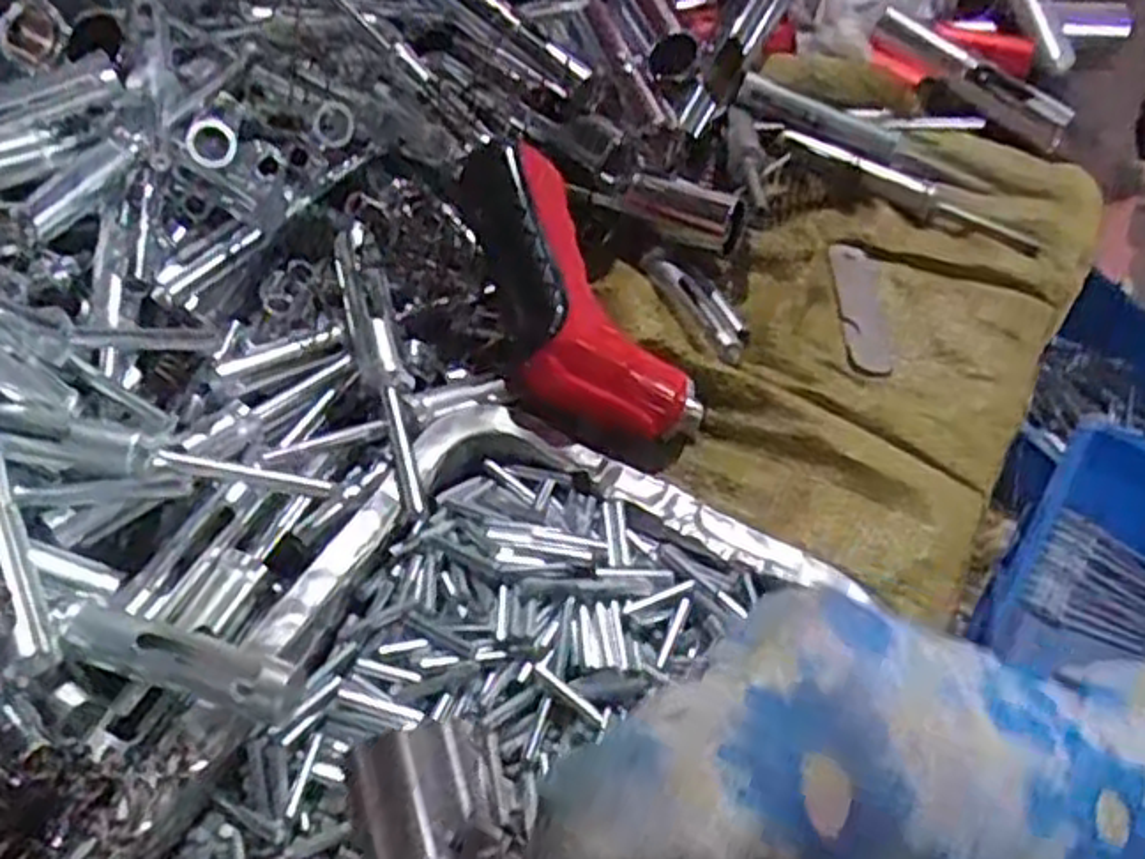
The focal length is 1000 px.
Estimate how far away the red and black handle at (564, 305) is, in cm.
40.0
